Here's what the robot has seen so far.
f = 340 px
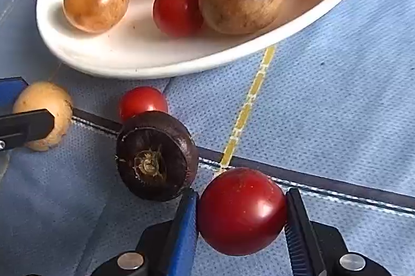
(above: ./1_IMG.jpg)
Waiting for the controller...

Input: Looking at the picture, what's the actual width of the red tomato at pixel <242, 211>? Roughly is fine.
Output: around 3 centimeters
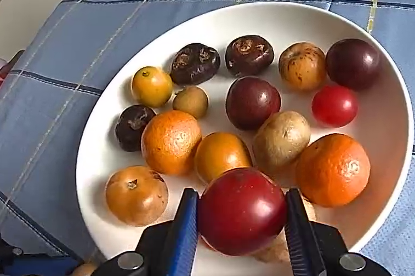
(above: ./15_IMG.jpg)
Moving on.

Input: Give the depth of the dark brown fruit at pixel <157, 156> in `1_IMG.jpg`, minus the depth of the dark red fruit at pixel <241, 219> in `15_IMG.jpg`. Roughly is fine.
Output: 4 centimeters
